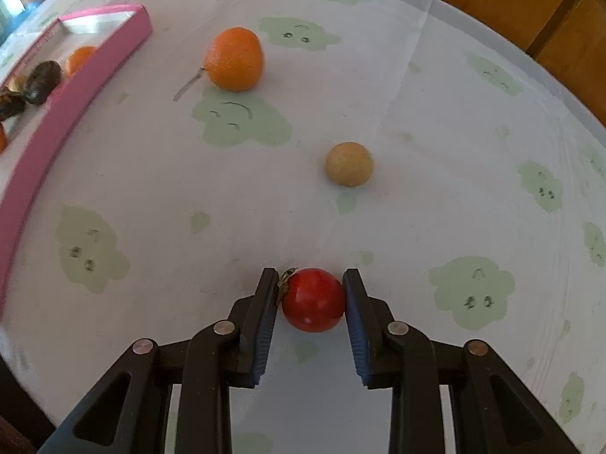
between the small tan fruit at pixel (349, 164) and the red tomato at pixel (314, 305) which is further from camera the small tan fruit
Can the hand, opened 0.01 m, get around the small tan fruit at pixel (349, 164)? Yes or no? no
